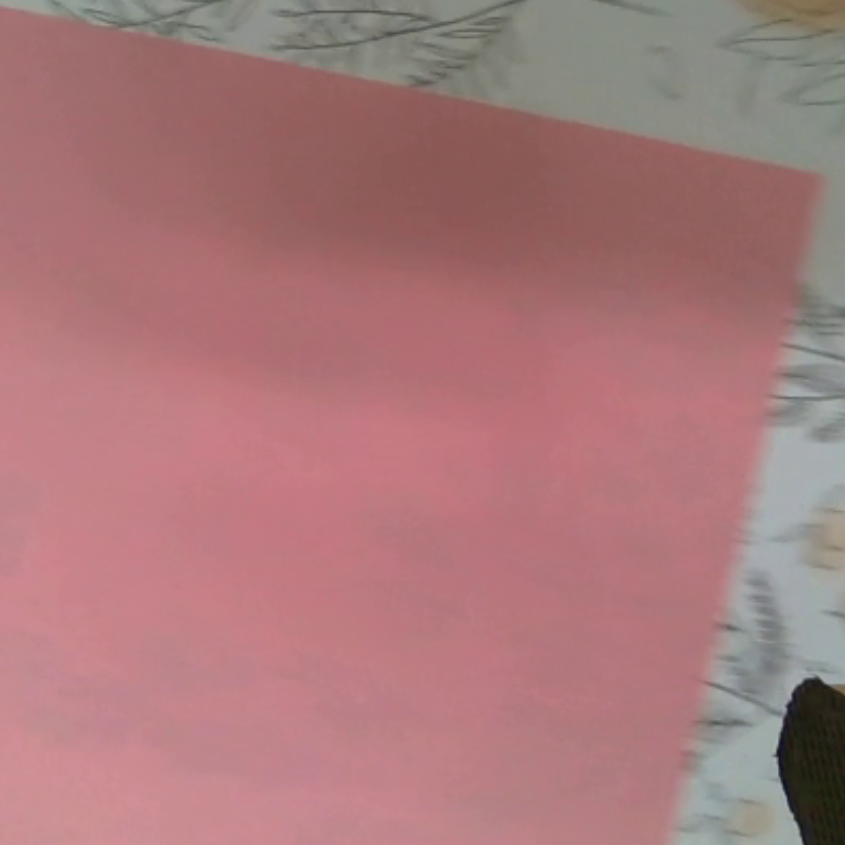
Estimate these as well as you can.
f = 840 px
Before grasping the pink paper sheet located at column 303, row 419, does the gripper need to go left? yes
The pink paper sheet: still ahead of the fingertips after they advance 2 in in the direction they face? yes
